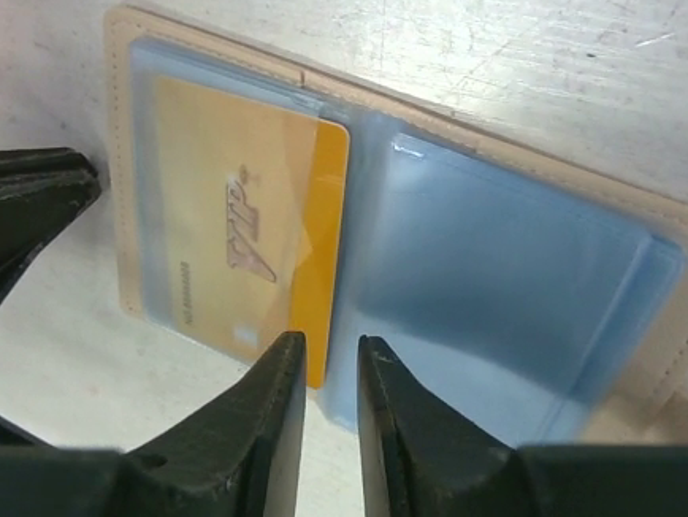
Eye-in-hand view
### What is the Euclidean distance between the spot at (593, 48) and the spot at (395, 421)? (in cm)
7.7cm.

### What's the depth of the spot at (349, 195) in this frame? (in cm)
15.2cm.

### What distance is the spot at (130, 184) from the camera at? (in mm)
192mm.

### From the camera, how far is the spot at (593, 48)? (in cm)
11.5cm.

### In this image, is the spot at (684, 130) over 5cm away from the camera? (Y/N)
Y.

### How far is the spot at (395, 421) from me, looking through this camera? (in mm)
90mm.

